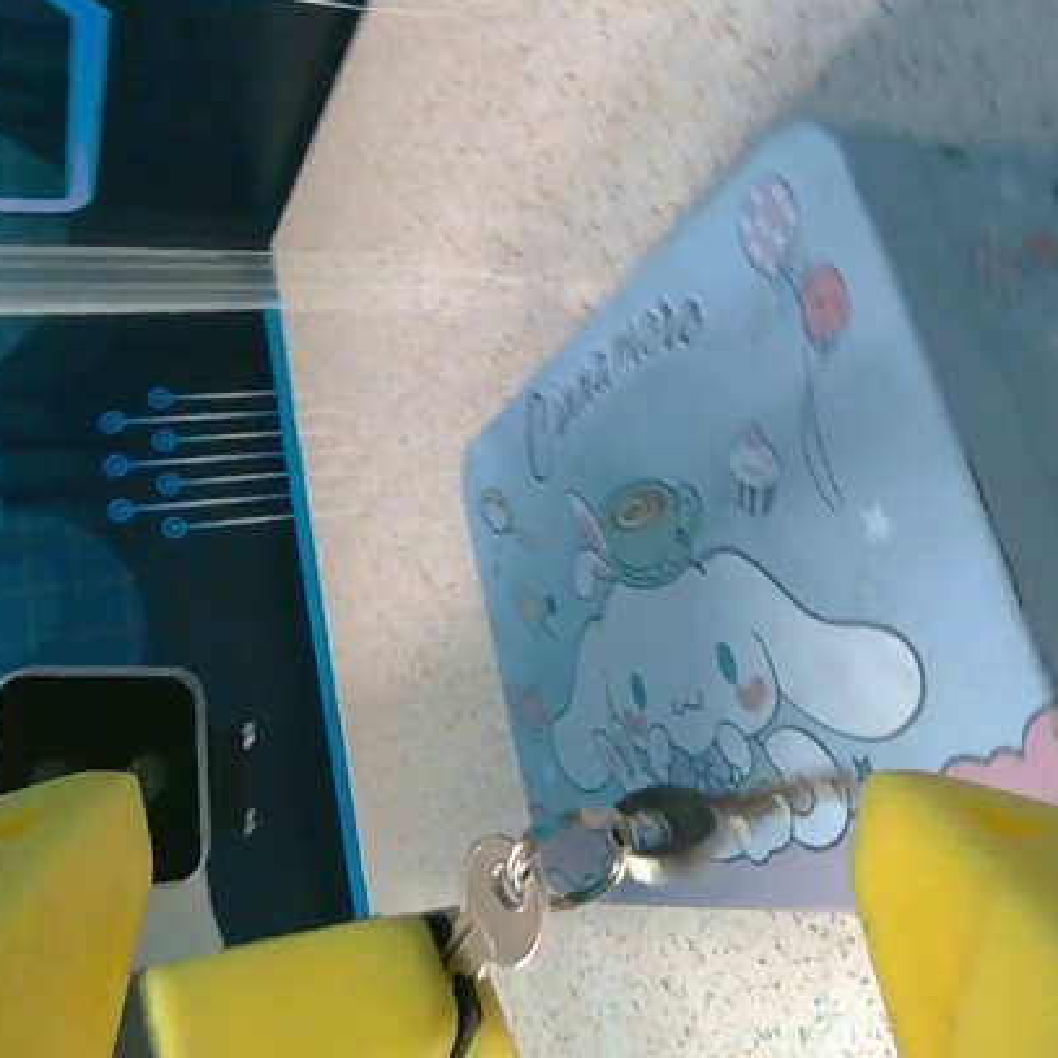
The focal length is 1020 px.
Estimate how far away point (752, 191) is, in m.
0.18
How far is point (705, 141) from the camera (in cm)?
31.2
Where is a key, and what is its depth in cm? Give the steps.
Pixel: (508, 900)
Opposite edges: (488, 972), (517, 843)
Apparent size = sqrt((517 - 488)^2 + (972 - 843)^2) = 132 px
Real size ≈ 1.6 cm
Distance = focal length * real size / apparent size = 1020 * 1.6 / 132 = 12.4 cm
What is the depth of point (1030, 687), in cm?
13.8
